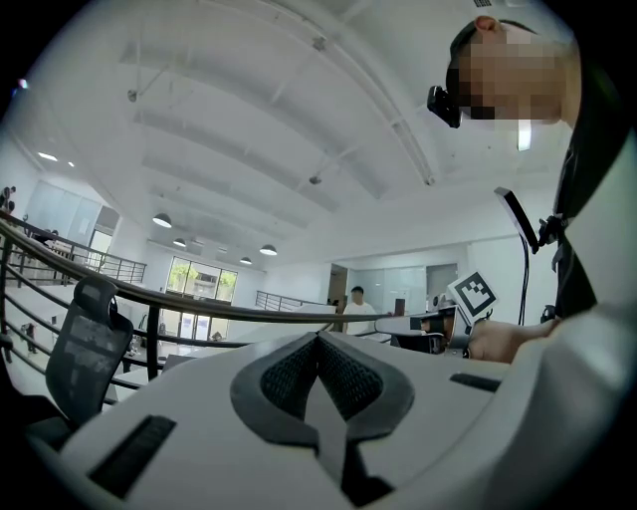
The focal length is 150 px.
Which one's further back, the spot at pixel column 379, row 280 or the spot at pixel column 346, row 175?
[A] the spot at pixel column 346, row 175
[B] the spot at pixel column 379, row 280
B

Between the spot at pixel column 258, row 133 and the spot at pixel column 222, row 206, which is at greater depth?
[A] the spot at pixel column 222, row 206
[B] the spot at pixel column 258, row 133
A

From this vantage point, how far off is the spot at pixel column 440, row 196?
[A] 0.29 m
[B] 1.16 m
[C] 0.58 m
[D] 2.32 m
D

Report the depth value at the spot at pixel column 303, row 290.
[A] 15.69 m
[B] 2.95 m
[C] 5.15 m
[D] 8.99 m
C

